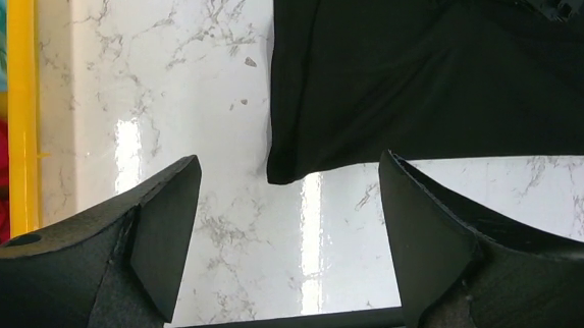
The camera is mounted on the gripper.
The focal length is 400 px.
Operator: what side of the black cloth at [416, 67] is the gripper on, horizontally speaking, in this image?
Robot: left
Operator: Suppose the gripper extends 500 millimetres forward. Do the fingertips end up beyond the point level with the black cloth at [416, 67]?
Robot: yes
